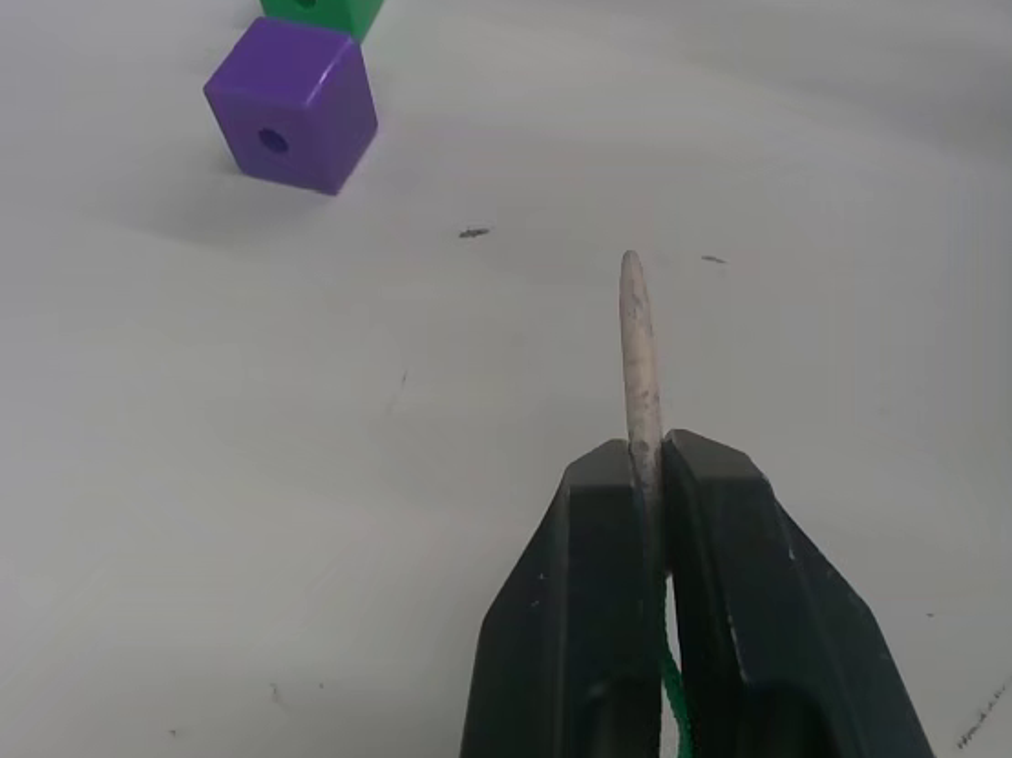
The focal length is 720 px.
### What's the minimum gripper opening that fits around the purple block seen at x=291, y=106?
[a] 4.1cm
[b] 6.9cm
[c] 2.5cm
[a]

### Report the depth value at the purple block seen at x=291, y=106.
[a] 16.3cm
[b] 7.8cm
[a]

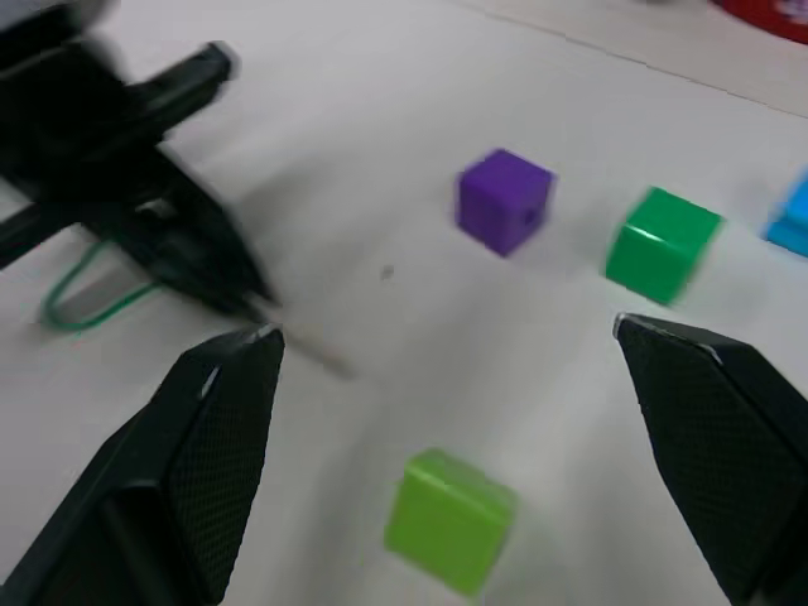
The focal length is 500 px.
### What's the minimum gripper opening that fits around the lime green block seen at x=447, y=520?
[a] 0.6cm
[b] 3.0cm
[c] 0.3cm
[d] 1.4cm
[b]

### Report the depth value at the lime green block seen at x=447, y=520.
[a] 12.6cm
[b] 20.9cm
[a]

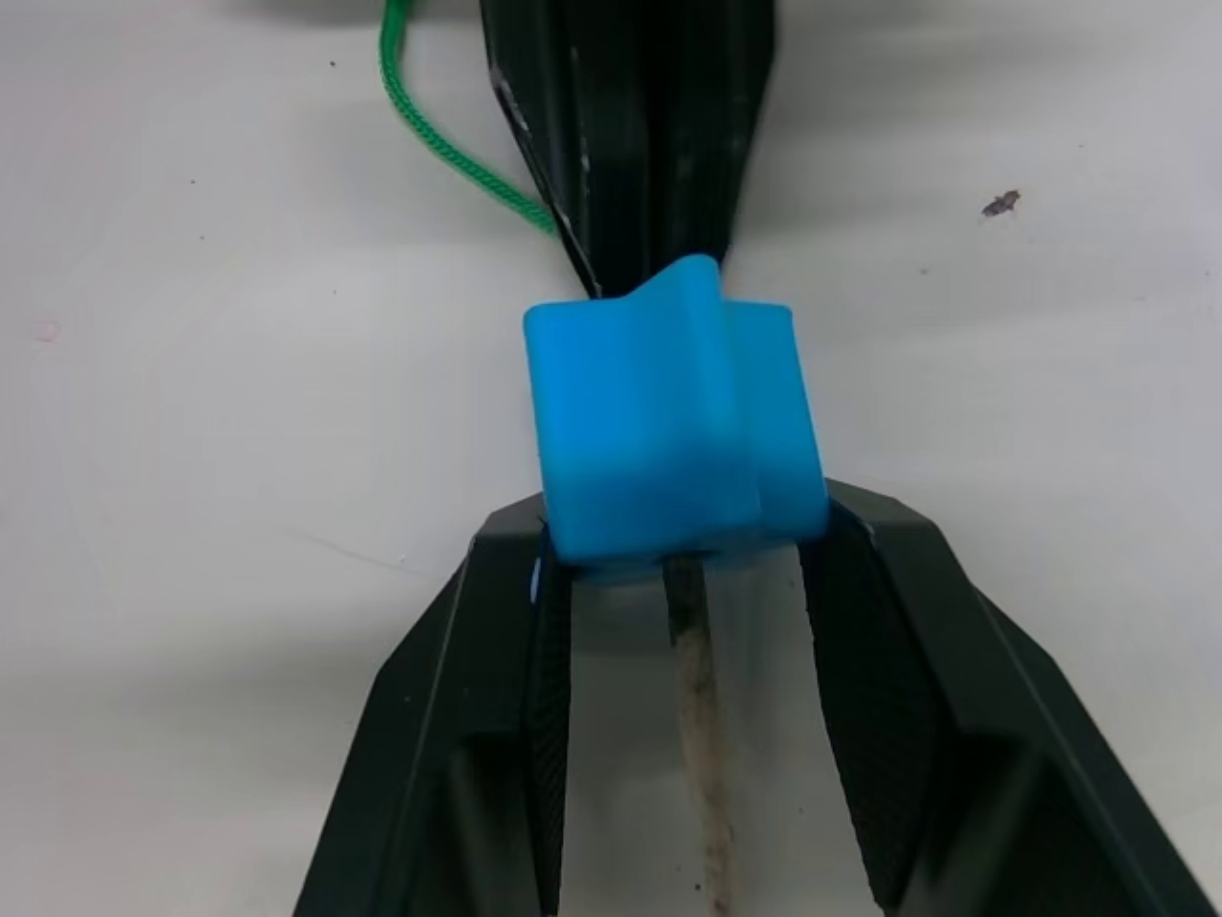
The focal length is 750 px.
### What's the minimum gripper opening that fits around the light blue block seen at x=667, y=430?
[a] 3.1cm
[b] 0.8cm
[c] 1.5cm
[a]

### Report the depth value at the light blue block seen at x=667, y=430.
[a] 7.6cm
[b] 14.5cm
[a]

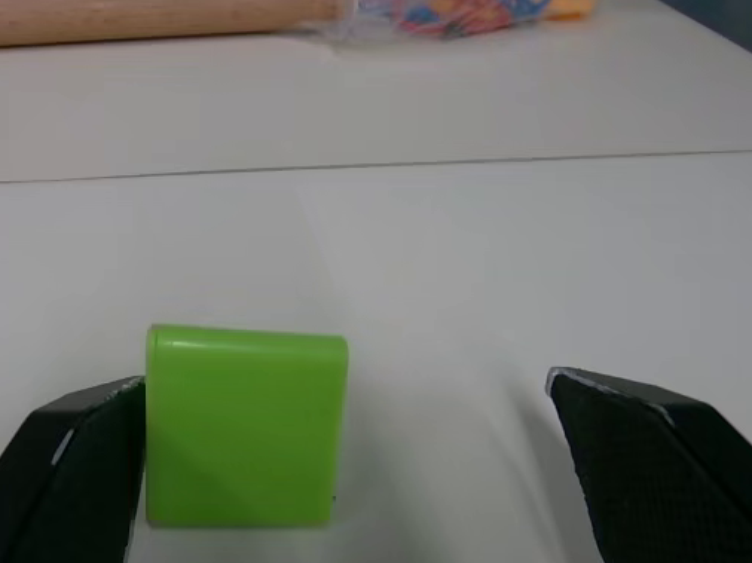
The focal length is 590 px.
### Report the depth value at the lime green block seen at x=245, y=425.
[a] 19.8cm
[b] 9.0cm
[b]

